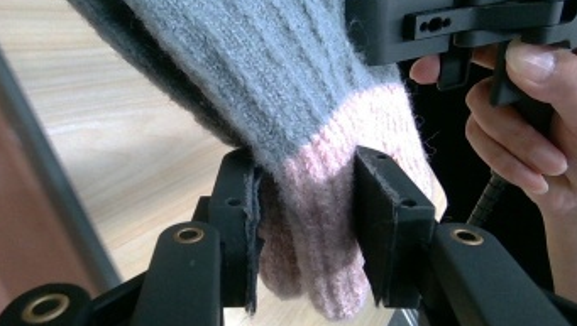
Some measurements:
Which of the surface at <88, 159> and the glove at <269, 53> is at the front, depth-wise?
[A] the surface at <88, 159> [B] the glove at <269, 53>
Answer: [B]
What's the range from the camera to the pink cuff at <312, 230>?
[A] 17 centimetres [B] 9 centimetres
Answer: [B]
Of the two, the surface at <112, 120> and the surface at <418, 296>, which one is farther back?
[A] the surface at <112, 120> [B] the surface at <418, 296>
Answer: [A]
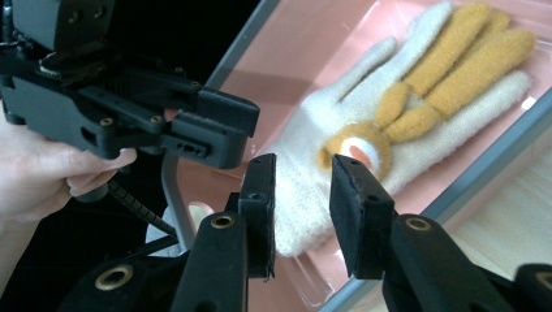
Which of the fuzzy cream knit glove at <339, 138> and the surface at <77, 259> is at the front, depth-wise?
[A] the surface at <77, 259> [B] the fuzzy cream knit glove at <339, 138>
Answer: [B]
What's the range from the camera to the surface at <35, 216>?
[A] 20 centimetres [B] 11 centimetres
Answer: [A]
Of the two, the surface at <47, 121> and the surface at <146, 77>, which one is farther back?
[A] the surface at <146, 77> [B] the surface at <47, 121>
Answer: [A]
